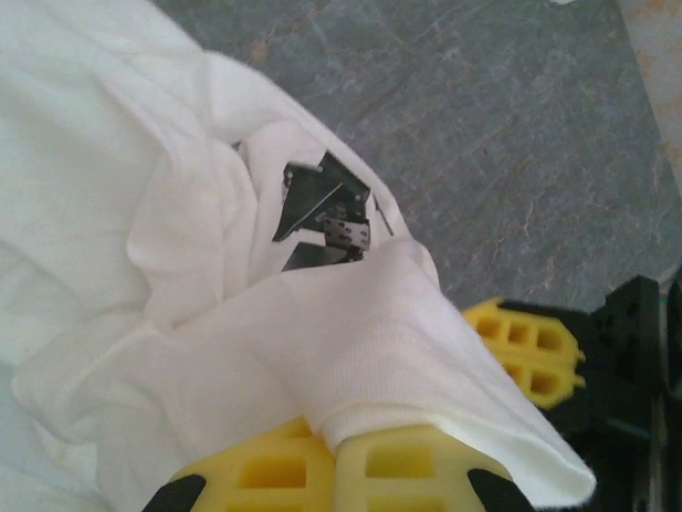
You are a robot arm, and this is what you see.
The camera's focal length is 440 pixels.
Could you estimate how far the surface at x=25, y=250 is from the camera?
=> Its depth is about 199 millimetres.
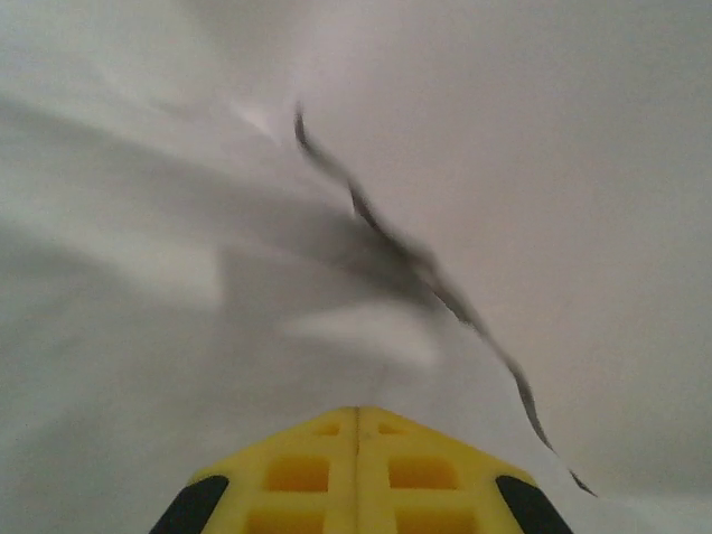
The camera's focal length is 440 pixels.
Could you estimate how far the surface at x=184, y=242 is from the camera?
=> Its depth is about 146 millimetres.
